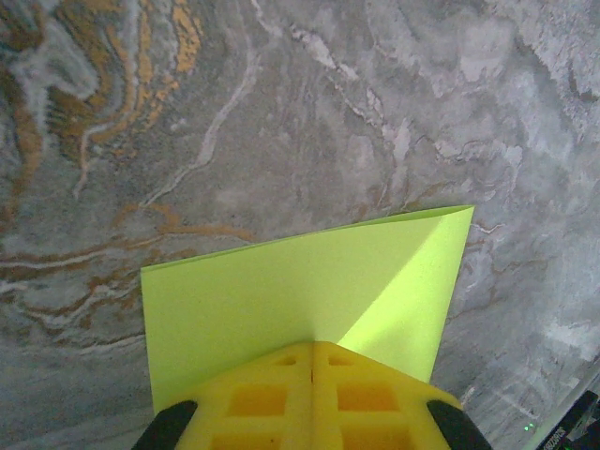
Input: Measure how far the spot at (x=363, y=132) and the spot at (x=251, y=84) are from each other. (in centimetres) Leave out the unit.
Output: 2.9
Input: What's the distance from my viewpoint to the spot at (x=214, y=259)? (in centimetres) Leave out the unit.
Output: 6.8
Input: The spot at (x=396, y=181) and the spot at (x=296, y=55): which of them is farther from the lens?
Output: spot at (x=396, y=181)
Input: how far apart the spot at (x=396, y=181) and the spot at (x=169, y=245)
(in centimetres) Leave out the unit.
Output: 5.7
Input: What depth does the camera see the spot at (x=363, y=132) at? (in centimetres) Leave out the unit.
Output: 8.0
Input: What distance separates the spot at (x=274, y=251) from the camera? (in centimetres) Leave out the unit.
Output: 7.5
